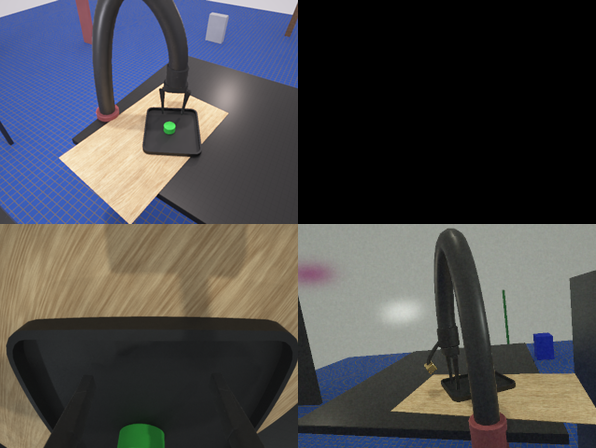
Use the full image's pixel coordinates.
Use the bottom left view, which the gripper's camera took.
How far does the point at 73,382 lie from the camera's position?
0.118 m

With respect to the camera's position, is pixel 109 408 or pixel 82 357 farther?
pixel 109 408

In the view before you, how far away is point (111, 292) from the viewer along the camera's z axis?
0.089m

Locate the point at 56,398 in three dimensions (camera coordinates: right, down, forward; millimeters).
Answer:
(-78, 52, 129)

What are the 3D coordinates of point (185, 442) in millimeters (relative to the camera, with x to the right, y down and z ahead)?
(36, 107, 154)

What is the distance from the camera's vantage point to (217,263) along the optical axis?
0.261ft

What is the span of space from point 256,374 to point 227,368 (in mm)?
28

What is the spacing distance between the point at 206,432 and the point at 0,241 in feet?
0.735

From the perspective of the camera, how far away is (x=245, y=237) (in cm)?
7.2

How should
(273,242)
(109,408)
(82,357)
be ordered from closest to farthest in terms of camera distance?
(273,242) < (82,357) < (109,408)

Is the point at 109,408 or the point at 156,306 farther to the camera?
the point at 109,408

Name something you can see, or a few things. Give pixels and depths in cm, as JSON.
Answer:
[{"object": "tray", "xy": [152, 372], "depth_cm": 11.0}, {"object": "cylinder", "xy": [141, 437], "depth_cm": 12.4}]

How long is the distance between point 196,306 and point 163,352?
0.106 feet

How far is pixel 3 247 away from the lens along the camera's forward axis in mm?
74

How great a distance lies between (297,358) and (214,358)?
0.194 feet

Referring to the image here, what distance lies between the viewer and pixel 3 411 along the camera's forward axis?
0.528ft

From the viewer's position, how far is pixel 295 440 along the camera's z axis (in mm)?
189

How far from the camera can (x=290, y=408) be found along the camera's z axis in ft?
0.460
